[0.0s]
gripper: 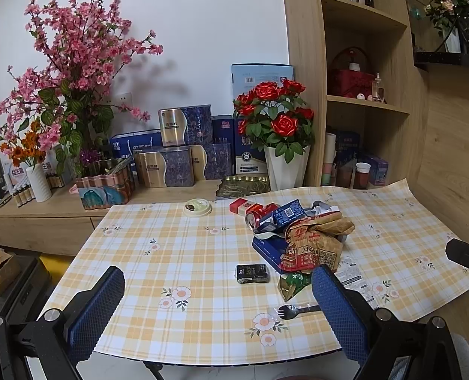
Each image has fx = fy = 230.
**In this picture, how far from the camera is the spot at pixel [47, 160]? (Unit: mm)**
975 mm

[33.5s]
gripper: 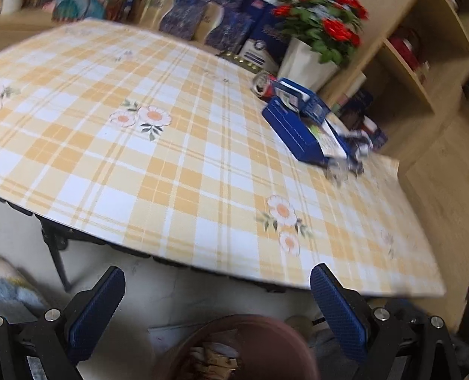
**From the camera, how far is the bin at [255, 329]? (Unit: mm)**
324 mm

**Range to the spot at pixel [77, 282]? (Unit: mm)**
465 mm

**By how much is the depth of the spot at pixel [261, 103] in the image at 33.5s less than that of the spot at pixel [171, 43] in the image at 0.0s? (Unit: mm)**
464 mm

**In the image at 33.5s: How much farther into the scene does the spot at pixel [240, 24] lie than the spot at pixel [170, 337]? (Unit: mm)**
194 mm

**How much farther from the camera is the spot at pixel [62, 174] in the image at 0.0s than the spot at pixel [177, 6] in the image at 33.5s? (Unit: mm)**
480 mm

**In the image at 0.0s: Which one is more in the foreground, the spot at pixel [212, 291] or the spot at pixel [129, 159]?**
the spot at pixel [212, 291]

